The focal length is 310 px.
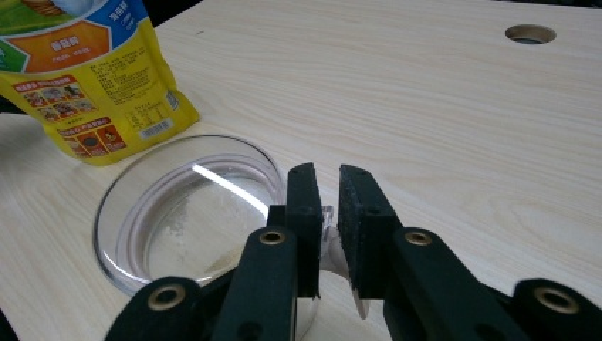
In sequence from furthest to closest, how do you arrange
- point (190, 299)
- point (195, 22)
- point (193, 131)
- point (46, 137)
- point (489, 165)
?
point (195, 22)
point (46, 137)
point (193, 131)
point (489, 165)
point (190, 299)

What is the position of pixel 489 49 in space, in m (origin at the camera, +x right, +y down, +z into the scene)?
(0.218, -0.140, 0.354)

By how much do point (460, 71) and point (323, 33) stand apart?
19.7cm

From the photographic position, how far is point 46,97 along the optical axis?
0.853 ft

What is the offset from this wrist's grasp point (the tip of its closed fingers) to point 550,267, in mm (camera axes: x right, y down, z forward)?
(145, 54, 76)

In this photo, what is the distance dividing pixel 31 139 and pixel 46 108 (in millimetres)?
146

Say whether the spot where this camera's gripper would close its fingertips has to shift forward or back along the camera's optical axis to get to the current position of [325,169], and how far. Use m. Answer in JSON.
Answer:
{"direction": "forward", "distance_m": 0.156}

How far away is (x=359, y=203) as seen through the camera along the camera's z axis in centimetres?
8.0

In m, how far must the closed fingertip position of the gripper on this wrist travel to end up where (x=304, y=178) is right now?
0.019

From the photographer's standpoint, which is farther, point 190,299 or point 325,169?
point 325,169

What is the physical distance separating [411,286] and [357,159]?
0.703ft

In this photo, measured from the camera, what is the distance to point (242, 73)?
39.6cm

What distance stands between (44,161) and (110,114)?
0.126 m

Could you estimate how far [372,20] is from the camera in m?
0.442

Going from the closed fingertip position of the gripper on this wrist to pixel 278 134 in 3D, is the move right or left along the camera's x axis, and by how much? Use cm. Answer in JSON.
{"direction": "left", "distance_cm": 3.0}

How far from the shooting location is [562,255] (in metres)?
0.193

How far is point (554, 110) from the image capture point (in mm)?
275

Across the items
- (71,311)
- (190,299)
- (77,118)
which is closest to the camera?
(190,299)

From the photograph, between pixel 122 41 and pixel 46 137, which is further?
pixel 46 137

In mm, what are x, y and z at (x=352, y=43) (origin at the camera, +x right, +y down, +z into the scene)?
(69, -167, 406)

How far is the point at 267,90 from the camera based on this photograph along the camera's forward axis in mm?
363

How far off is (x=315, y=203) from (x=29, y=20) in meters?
0.277

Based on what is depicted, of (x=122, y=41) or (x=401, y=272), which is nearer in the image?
(x=401, y=272)

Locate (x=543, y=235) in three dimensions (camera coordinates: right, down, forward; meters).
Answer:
(0.161, 0.043, 0.203)

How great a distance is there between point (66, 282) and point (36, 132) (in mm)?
245

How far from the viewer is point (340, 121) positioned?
1.010 feet

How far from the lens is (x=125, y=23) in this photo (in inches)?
9.82
